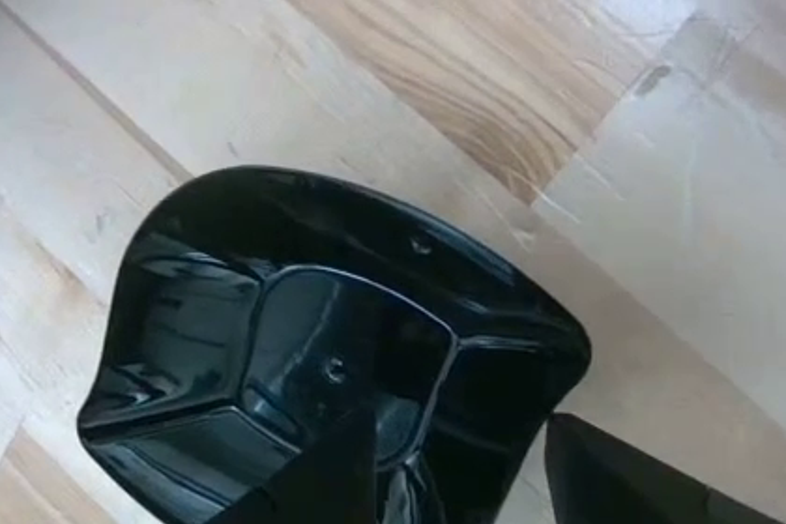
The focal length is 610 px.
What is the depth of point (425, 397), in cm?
10.4
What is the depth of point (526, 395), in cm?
10.1
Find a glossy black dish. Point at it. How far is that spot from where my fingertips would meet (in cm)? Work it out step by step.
Where the fingertips would meet: at (462, 435), depth ≈ 10.9 cm
Glossy black dish: at (319, 311), depth ≈ 10.7 cm
Forward = object depth − fingertip depth = 10.7 − 10.9 = -0.2 cm
Right of the fingertips ≈ -2.5 cm
Down from the fingertips ≈ -2.2 cm
Distance = √(forward² + right² + down²) = √((-0.2)² + (-2.5)² + (-2.2)²) = 3.3 cm
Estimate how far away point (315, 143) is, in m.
0.130
